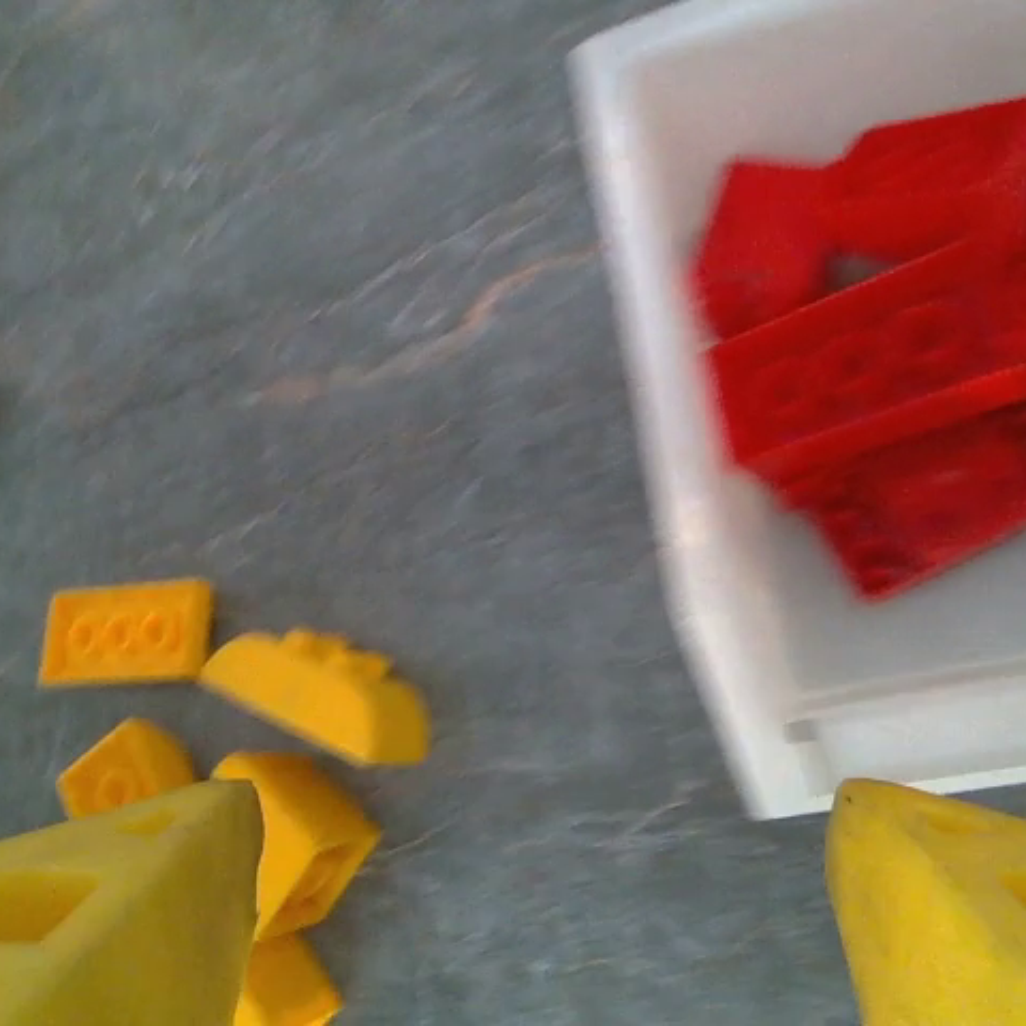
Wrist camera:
Operator: The yellow brick at (133, 631) width? (in inches) Digits only.
Robot: 1.3
Operator: Please report the distance between the lens and the yellow brick at (133, 631). (in inches) Digits only.
Robot: 11.2
